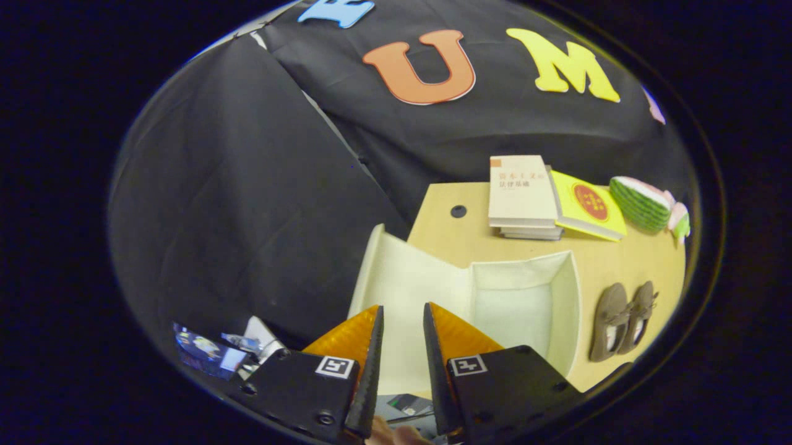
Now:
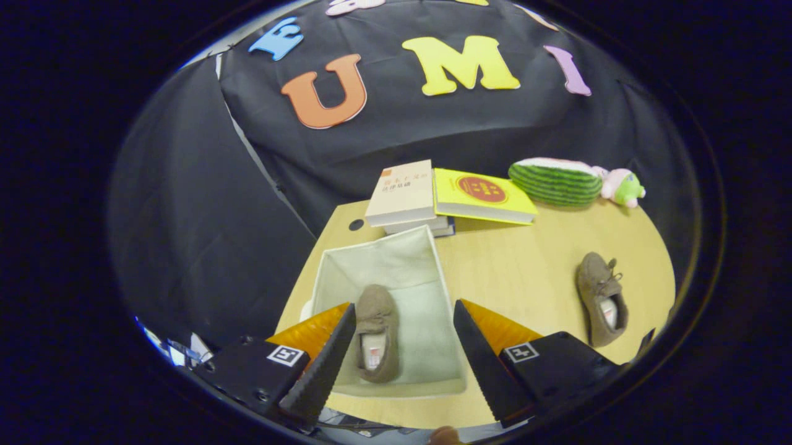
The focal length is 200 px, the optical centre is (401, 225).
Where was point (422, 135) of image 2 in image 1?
[532, 129]
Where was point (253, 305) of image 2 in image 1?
[329, 282]
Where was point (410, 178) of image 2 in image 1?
[527, 176]
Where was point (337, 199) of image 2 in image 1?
[432, 178]
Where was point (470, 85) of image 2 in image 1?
[580, 89]
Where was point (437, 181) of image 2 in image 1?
[558, 189]
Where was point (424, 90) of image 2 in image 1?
[537, 84]
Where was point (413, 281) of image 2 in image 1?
[529, 285]
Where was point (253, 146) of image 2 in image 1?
[330, 117]
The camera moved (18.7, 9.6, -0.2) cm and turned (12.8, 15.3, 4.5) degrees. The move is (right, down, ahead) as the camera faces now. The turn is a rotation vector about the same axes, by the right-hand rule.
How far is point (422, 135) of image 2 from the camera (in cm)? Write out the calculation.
Match in image 1: (532, 129)
Lens distortion: too large to triangulate
Estimated depth: about 64.3 cm
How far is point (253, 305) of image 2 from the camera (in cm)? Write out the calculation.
Match in image 1: (329, 282)
Lens distortion: too large to triangulate
Estimated depth: about 71.2 cm
